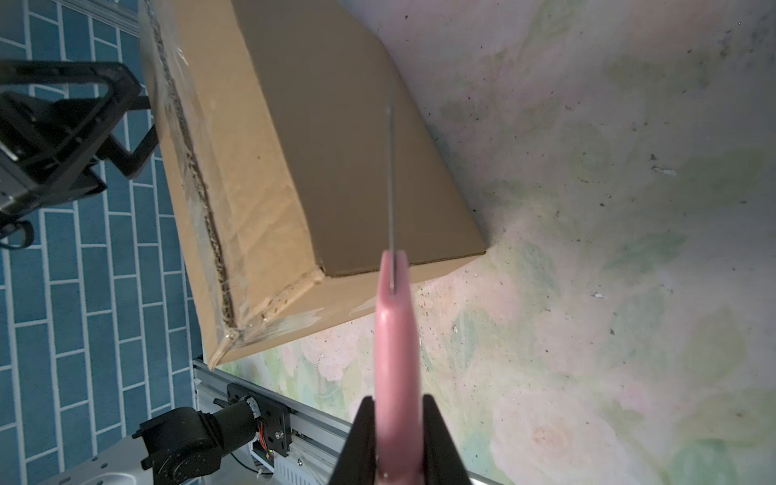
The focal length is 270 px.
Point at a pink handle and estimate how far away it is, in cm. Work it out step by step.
Pixel: (397, 340)
Edges: (374, 368), (419, 367)
Span in pixels = √((419 − 374)² + (368 − 367)²) = 45 px
Physical span ≈ 1.1 cm
Depth = focal length × physical span / span in pixels = 270 × 1.1 / 45 = 6.6 cm
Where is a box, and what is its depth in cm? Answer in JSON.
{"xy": [268, 76], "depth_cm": 12.8}
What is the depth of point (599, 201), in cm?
18.2
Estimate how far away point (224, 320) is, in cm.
13.4
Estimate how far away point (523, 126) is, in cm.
20.7
